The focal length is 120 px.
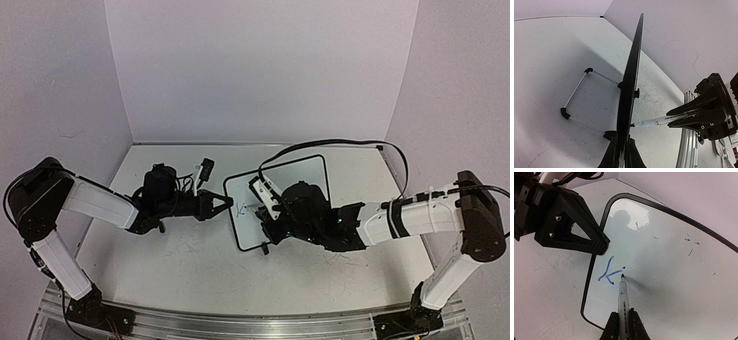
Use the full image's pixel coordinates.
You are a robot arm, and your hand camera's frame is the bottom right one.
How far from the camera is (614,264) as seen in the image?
0.442 feet

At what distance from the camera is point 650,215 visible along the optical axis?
10.7 centimetres

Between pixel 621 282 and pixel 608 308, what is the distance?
0.061 metres

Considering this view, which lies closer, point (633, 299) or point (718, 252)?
point (718, 252)

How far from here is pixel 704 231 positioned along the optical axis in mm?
97

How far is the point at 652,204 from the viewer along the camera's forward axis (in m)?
0.103

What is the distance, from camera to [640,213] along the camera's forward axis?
0.109 m

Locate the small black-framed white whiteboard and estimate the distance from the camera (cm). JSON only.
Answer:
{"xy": [672, 263], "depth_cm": 11.9}

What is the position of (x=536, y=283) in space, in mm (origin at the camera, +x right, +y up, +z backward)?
(-206, -64, -230)

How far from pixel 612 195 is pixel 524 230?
47.6 centimetres

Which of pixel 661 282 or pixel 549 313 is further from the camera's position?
pixel 549 313

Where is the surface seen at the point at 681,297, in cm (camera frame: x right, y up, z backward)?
(7.0, -4.9, -13.0)

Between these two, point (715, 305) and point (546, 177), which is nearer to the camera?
point (546, 177)

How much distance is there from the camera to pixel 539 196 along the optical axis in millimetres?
81

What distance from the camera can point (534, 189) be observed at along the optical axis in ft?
0.253

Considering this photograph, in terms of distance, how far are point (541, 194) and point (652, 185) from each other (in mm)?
609

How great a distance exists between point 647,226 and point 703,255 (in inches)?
2.57

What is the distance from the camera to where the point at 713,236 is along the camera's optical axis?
0.096 meters
